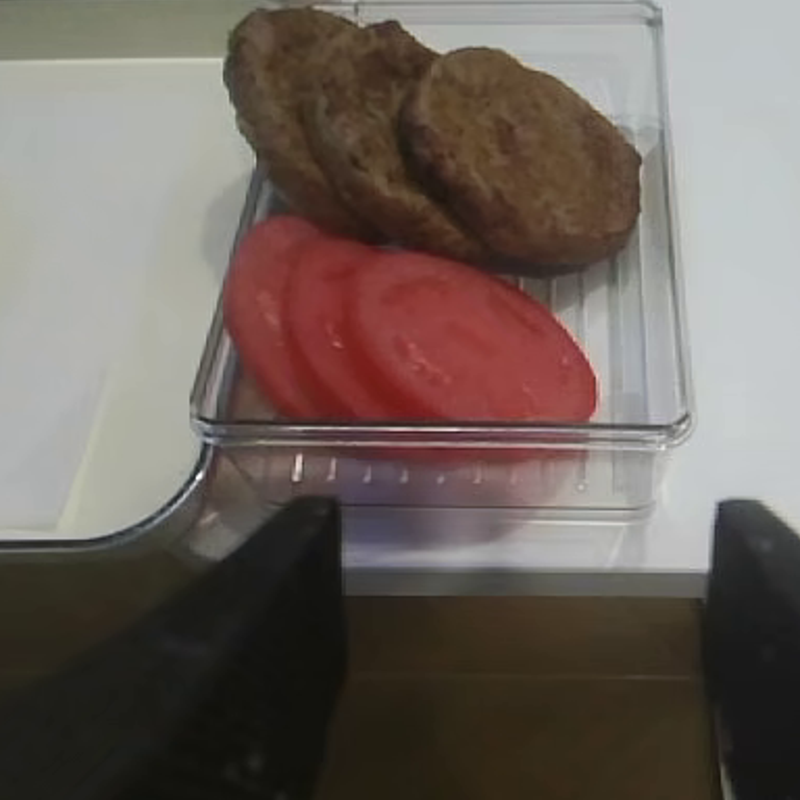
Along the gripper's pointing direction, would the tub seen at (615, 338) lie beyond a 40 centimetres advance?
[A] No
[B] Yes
[A]
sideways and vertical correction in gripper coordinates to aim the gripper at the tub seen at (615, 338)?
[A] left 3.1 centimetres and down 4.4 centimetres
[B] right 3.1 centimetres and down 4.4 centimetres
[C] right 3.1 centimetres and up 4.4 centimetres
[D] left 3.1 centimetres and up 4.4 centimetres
[B]
